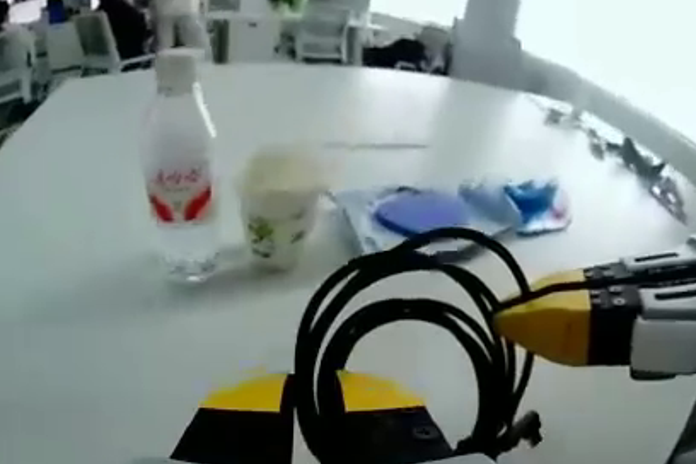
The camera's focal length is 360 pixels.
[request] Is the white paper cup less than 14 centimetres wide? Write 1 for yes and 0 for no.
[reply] 1
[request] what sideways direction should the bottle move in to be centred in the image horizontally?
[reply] Right
